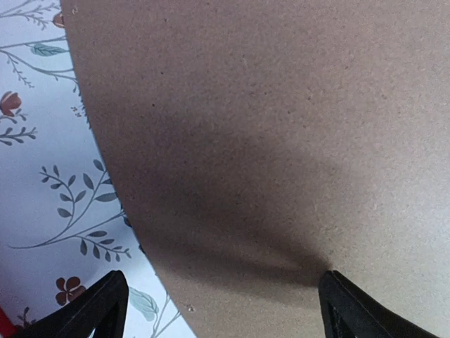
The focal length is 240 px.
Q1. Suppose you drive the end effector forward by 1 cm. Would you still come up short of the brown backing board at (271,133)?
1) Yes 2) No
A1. 1

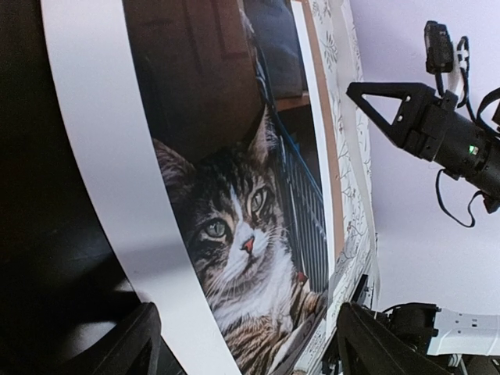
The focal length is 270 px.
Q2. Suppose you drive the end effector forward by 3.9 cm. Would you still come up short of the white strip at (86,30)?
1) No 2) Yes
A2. 1

